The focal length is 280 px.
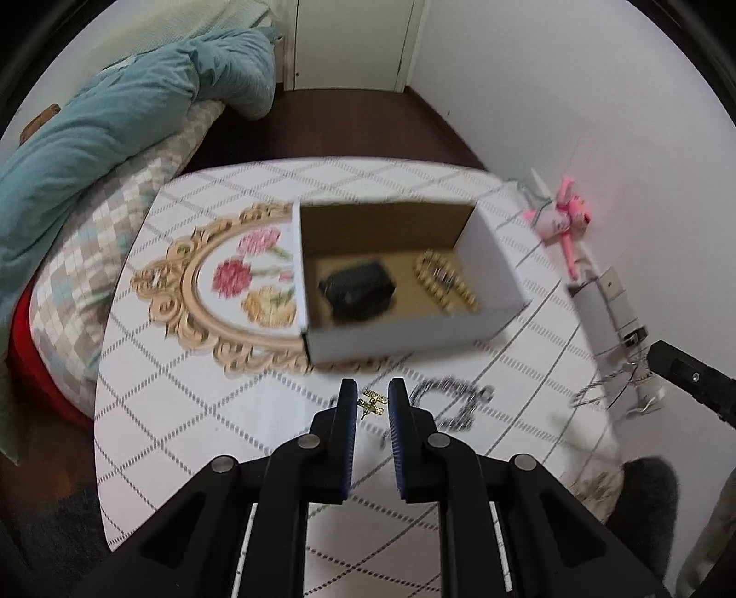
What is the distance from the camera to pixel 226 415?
0.650 feet

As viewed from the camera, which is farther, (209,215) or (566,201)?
(566,201)

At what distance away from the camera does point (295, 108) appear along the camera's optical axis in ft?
4.567

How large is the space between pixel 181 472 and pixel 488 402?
0.277m

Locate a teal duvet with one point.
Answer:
(115,119)

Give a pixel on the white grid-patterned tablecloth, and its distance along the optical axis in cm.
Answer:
(193, 405), 19.6 cm

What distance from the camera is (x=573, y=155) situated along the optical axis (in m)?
0.624

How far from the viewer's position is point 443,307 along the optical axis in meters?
0.272

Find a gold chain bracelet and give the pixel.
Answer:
(444, 280)

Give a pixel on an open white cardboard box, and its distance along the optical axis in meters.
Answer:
(488, 257), 0.252 meters

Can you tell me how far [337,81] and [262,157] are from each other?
1200 millimetres

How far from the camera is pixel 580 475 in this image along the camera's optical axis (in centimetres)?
20.2

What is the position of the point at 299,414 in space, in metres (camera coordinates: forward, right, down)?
(0.209, -0.057, 0.081)

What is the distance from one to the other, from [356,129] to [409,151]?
0.329m

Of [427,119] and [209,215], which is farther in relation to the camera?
[427,119]

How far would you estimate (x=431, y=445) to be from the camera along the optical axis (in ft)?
0.256

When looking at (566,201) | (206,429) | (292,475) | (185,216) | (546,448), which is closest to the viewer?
(292,475)

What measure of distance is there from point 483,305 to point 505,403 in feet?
0.328

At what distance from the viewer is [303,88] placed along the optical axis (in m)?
1.609

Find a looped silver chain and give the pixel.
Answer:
(453, 400)

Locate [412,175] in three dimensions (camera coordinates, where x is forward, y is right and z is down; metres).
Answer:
(0.382, 0.062, -0.204)

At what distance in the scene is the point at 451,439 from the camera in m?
0.081

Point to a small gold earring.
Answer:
[373, 404]
